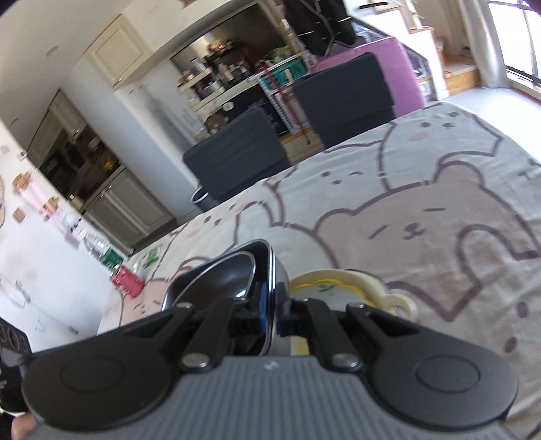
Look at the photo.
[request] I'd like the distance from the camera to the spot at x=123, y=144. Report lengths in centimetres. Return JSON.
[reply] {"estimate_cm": 191.1}
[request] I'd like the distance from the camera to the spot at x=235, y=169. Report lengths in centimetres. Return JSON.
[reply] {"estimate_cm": 100.8}
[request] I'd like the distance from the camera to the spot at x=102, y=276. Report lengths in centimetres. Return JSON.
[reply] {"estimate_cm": 111.7}
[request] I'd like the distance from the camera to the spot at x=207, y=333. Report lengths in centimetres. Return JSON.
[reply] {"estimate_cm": 6.9}
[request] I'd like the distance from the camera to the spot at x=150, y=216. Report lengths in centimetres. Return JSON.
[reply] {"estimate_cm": 252.9}
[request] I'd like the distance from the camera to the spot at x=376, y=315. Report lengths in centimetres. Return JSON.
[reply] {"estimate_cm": 7.8}
